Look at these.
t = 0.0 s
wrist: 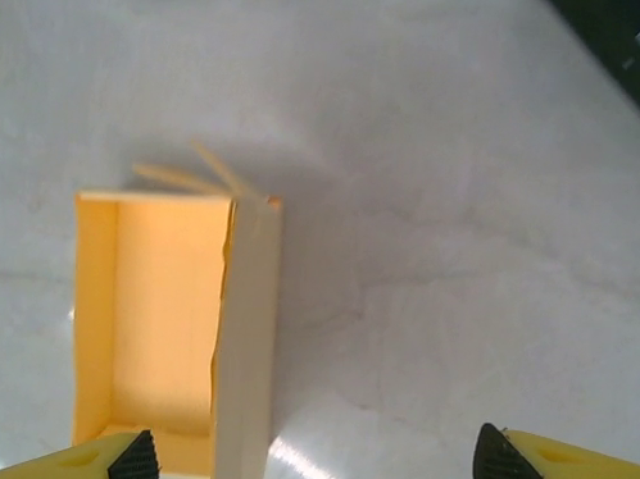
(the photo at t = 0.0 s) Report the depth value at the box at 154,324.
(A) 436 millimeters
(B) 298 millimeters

B

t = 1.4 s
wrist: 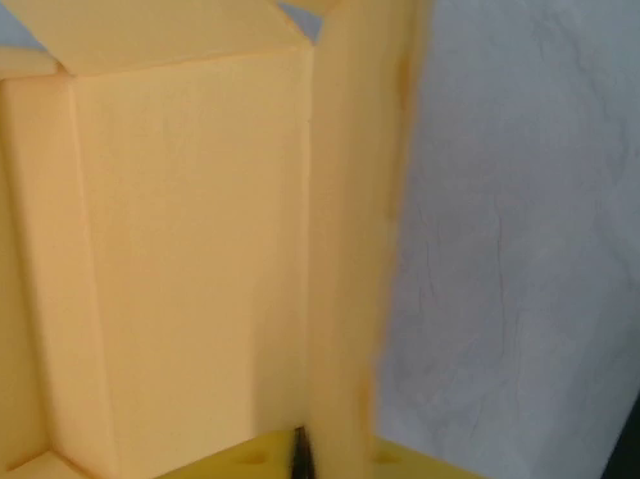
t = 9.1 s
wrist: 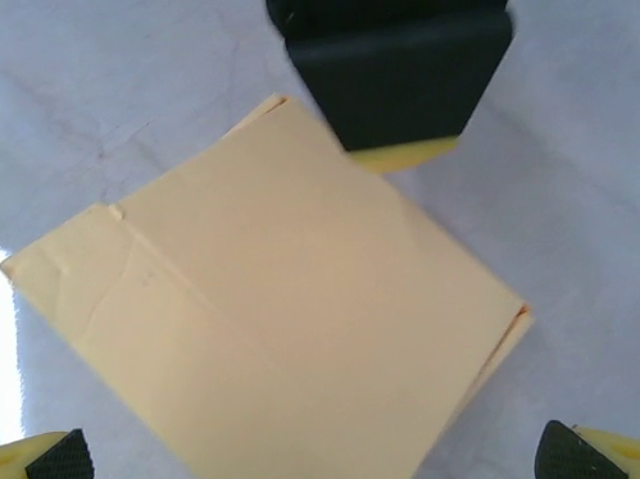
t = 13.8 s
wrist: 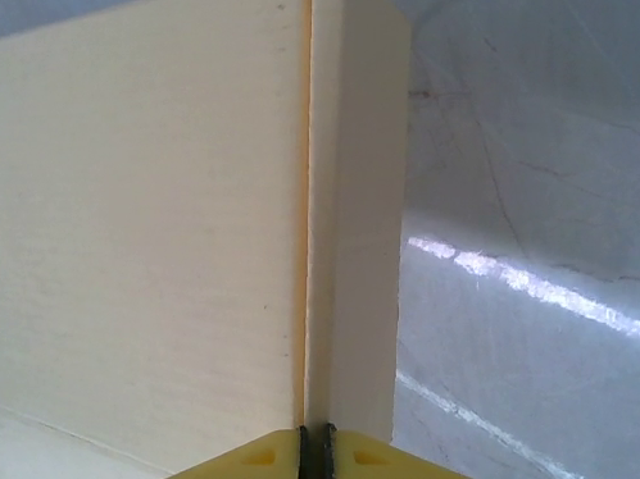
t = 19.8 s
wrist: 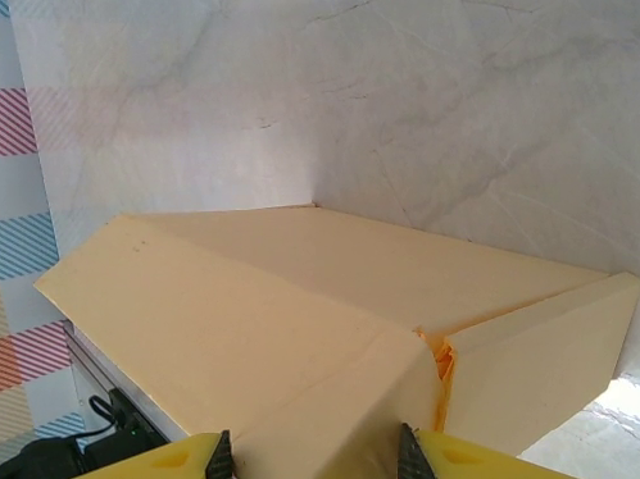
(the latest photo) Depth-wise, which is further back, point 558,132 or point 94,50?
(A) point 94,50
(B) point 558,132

A

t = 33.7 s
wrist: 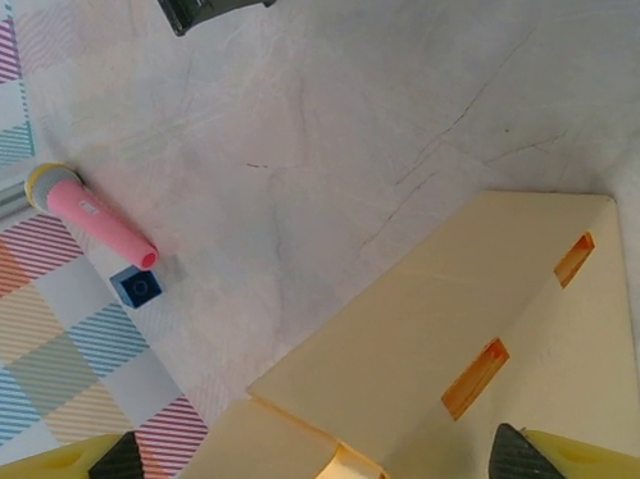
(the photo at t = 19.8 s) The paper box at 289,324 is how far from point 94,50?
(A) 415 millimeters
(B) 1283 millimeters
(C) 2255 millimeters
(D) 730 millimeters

A

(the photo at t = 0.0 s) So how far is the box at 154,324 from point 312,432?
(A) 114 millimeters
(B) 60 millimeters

A

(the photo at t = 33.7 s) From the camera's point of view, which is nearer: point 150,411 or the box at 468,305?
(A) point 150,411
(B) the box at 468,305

B

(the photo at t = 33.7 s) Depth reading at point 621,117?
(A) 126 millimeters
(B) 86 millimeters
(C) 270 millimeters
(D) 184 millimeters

A

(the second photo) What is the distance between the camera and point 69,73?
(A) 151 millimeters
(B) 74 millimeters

A

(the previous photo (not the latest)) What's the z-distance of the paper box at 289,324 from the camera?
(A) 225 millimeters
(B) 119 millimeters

B

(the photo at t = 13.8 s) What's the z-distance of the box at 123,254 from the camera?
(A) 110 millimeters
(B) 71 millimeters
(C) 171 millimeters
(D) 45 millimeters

A

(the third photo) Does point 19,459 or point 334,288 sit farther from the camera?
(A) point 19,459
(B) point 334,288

B

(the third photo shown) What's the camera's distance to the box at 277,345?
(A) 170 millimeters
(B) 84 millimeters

A

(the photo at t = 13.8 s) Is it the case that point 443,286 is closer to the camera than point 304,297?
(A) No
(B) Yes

A

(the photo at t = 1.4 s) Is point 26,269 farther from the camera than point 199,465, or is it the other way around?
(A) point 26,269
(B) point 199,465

A

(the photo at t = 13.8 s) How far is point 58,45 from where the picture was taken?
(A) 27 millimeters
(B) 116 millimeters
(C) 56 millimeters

B

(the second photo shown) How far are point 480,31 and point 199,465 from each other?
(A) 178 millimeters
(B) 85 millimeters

A

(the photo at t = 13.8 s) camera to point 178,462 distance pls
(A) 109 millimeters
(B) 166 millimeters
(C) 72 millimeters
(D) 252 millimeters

A

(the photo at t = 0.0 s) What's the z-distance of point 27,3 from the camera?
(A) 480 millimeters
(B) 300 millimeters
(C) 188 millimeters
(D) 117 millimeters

B

